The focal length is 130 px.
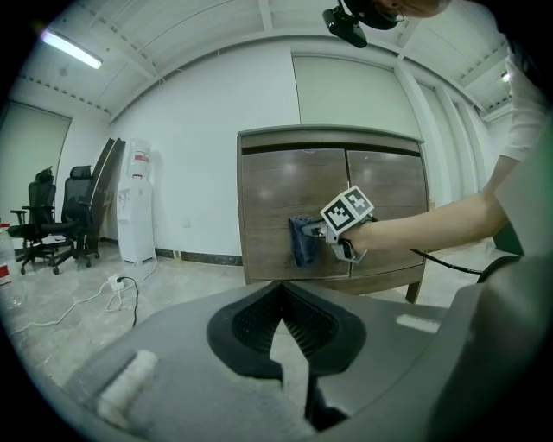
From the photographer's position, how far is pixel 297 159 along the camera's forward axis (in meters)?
0.406

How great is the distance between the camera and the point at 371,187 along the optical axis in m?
0.381

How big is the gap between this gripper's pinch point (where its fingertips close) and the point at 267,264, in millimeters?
344

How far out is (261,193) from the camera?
0.422 metres

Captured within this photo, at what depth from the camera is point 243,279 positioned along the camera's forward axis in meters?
0.802

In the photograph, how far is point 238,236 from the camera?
1.005 meters

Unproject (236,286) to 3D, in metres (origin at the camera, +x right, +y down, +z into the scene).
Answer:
(-0.248, 0.412, 0.717)

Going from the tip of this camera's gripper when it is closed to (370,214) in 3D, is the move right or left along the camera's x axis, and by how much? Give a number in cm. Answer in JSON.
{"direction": "right", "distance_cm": 19.2}

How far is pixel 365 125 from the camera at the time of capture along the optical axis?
0.930 metres

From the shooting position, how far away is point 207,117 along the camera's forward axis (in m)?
0.977

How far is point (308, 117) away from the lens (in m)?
0.992

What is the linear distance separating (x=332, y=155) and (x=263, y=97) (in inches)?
42.27

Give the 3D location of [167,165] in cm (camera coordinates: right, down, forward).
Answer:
(-113.3, -55.1, 104.6)

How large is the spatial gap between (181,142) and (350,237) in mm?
1582

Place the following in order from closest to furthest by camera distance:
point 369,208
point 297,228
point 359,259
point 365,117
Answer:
point 369,208
point 359,259
point 297,228
point 365,117

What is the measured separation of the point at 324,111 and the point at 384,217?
3.810ft

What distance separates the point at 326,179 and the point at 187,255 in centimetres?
130.8

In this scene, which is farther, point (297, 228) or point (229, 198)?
point (229, 198)

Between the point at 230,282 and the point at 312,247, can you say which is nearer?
the point at 312,247

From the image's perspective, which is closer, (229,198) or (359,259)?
(359,259)

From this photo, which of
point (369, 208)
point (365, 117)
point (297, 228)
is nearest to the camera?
point (369, 208)

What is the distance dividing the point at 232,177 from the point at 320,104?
1.085 metres

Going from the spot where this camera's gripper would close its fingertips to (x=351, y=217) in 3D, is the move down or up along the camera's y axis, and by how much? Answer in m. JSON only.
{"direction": "up", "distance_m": 0.055}

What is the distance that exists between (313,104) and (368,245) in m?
1.373

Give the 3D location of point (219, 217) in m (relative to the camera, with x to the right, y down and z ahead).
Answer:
(-0.478, -0.005, 1.015)

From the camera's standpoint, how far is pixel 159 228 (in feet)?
3.603

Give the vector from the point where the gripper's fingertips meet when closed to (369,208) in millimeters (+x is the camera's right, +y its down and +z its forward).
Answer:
(179, -74, 122)
